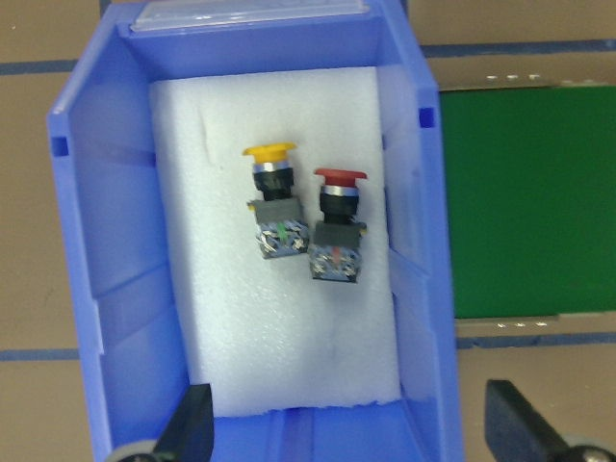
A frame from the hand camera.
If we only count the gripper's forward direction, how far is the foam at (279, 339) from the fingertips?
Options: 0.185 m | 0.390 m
0.185 m
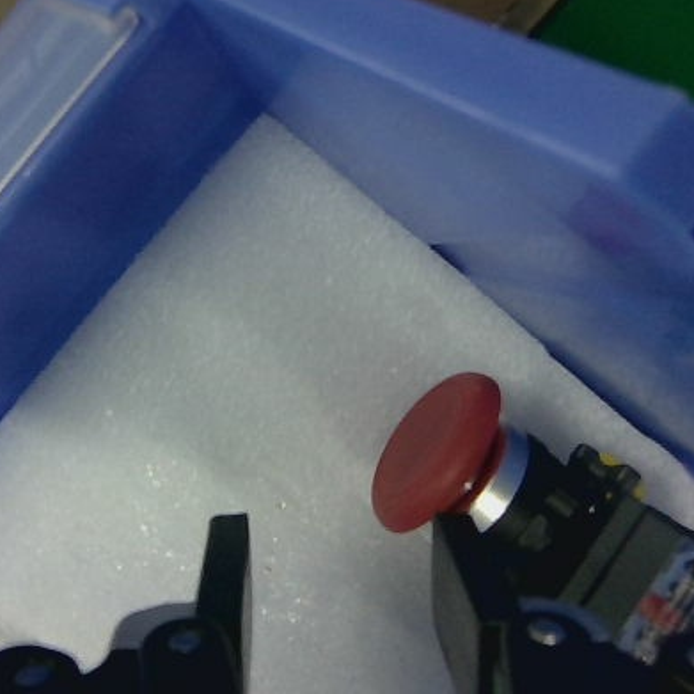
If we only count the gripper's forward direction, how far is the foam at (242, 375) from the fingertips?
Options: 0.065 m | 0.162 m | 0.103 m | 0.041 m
0.041 m
